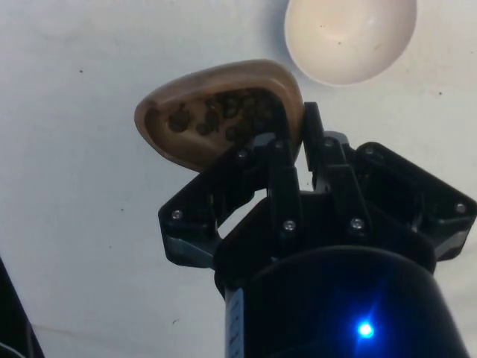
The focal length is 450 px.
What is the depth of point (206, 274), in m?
0.657
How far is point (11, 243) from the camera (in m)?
0.630
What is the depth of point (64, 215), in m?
0.603
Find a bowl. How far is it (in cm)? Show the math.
Position in the image: (350, 38)
Opposite edges: (286, 42), (408, 42)
Apparent size = 408 - 286 = 122 px
True size: about 11.4 cm
Depth = focal length * true size / apparent size = 450 * 11.4 / 122 = 42.0 cm
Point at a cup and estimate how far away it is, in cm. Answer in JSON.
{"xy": [216, 112], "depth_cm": 21.1}
